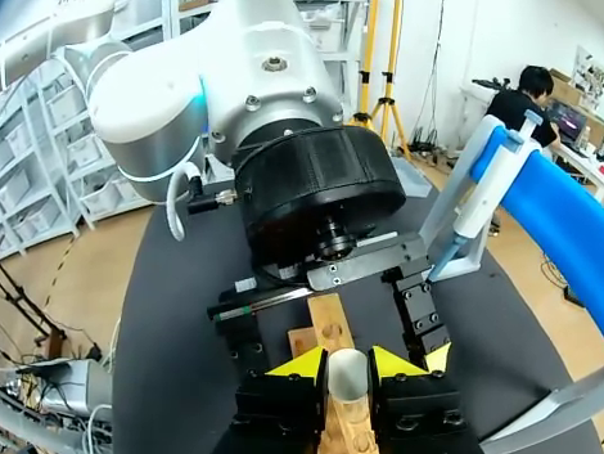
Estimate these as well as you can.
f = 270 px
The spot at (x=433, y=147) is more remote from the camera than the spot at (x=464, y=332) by 211.4 centimeters.
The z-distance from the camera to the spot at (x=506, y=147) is 17.9 centimeters.
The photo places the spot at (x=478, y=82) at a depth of 167.8 centimeters.
